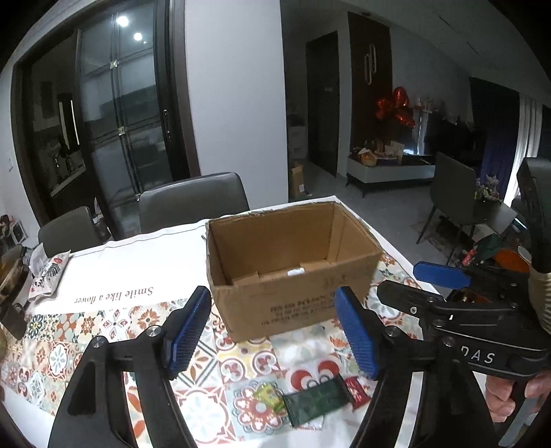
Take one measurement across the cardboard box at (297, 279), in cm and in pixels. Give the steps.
Actual size ≈ 20.0 cm
Edges: (284, 208), (306, 325)
Apparent size = √((306 - 284)² + (325 - 208)²) = 119 px
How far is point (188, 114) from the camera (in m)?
1.047
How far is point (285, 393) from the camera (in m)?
0.243
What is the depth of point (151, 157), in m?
1.201
